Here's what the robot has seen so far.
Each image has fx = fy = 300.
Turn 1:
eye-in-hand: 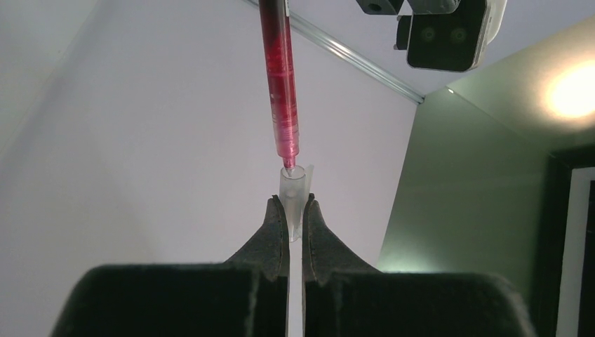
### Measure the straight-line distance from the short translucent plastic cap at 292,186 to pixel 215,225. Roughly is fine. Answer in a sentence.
The actual distance between the short translucent plastic cap at 292,186 and pixel 215,225 is close to 26 in.

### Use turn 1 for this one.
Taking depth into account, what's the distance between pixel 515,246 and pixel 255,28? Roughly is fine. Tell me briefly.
The distance separating pixel 515,246 and pixel 255,28 is roughly 52 in.

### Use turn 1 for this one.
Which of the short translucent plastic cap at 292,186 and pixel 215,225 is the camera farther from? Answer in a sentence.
Looking at the short translucent plastic cap at 292,186 and pixel 215,225, the one further back is pixel 215,225.

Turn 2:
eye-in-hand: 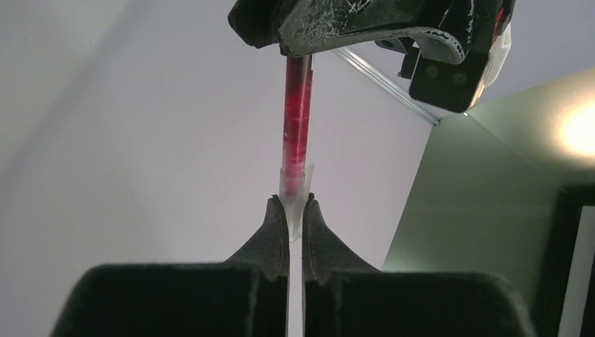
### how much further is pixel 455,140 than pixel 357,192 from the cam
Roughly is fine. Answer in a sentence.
The distance from the camera to pixel 455,140 exceeds that to pixel 357,192 by 11 in.

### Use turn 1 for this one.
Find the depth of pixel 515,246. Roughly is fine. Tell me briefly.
The camera sees pixel 515,246 at a depth of 50 in.

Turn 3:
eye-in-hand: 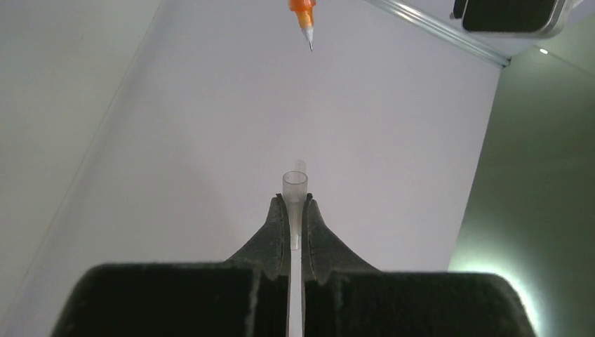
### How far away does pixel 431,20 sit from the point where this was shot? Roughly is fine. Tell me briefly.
The distance from the camera to pixel 431,20 is 34 in.

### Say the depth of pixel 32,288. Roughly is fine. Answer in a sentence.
From where the picture was taken, pixel 32,288 is about 25 in away.

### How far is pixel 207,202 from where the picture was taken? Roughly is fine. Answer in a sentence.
The distance from the camera to pixel 207,202 comes out to 29 in.

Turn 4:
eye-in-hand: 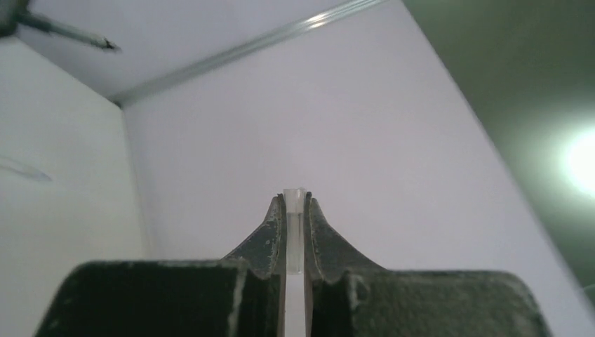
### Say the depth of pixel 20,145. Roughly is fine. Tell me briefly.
Pixel 20,145 lies at roughly 21 in from the camera.

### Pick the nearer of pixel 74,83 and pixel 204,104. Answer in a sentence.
Between pixel 204,104 and pixel 74,83, the nearer to the camera turns out to be pixel 74,83.

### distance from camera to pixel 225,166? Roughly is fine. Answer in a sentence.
Relative to the camera, pixel 225,166 sits at a depth of 34 in.

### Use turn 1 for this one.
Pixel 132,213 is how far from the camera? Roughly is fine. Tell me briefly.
The depth of pixel 132,213 is 27 in.

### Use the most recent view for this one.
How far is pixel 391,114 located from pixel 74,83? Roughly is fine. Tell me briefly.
Going straight from pixel 391,114 to pixel 74,83 covers 32 in.

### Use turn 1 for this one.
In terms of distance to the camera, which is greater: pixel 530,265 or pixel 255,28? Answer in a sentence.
Of pixel 530,265 and pixel 255,28, the more distant from the viewpoint is pixel 530,265.

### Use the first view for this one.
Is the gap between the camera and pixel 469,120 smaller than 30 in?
No.

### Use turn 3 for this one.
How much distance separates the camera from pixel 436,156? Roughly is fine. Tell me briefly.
The picture puts pixel 436,156 at a depth of 33 in.

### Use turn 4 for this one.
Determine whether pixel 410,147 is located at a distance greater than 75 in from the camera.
No.

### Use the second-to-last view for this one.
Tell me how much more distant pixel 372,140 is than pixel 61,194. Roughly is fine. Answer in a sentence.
Pixel 372,140 is more remote from the camera than pixel 61,194 by 7 in.

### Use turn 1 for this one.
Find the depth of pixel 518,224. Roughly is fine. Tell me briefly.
The picture puts pixel 518,224 at a depth of 51 in.

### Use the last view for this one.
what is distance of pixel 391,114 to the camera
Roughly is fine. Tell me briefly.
The distance from the camera to pixel 391,114 is 33 in.

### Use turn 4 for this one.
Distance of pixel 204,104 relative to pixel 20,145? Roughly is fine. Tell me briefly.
The distance separating pixel 20,145 and pixel 204,104 is roughly 18 in.

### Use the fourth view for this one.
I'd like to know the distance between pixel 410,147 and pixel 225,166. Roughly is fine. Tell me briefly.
From pixel 410,147 to pixel 225,166 it is 20 in.

